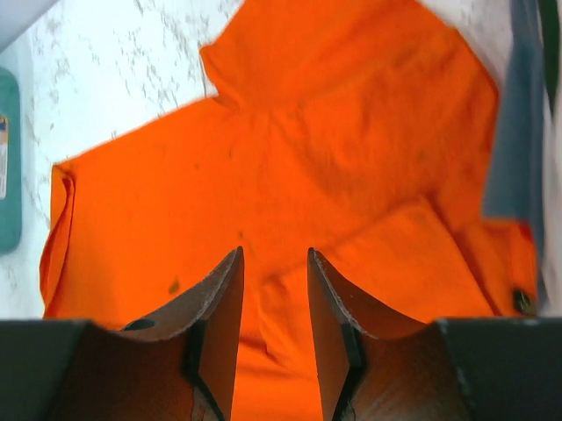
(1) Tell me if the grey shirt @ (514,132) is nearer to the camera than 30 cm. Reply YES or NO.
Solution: YES.
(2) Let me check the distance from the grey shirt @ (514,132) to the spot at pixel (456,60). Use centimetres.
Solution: 10.4 cm.
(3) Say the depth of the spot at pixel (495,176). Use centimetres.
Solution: 14.6 cm.
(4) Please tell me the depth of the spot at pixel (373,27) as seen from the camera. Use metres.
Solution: 0.248 m.
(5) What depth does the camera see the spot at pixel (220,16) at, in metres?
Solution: 0.338 m.
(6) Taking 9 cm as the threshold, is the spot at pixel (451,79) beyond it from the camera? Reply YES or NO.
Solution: YES.
